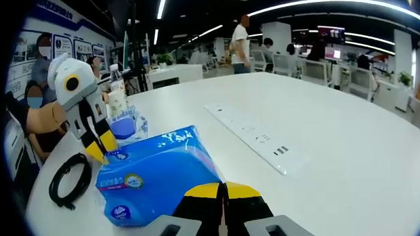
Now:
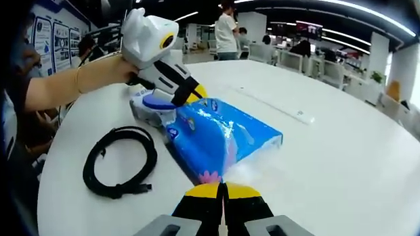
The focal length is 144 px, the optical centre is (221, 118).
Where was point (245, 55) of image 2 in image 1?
[270, 67]
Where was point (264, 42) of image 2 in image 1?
[288, 52]
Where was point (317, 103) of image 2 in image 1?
[325, 126]
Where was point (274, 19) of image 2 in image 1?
[297, 27]
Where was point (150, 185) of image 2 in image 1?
[73, 204]
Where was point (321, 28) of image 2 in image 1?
[343, 31]
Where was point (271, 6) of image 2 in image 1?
[291, 14]
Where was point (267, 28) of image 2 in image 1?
[292, 37]
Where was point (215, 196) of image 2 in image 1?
on the gripper
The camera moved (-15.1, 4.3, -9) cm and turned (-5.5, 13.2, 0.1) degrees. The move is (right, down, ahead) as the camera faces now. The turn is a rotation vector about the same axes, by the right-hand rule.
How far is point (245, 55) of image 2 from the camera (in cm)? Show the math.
Same point in image 1: (270, 67)
Lens distortion: too large to triangulate
Depth by eye ≈ 353.2 cm
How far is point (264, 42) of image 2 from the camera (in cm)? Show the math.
Same point in image 1: (288, 52)
Lens distortion: too large to triangulate
Depth by eye ≈ 306.0 cm
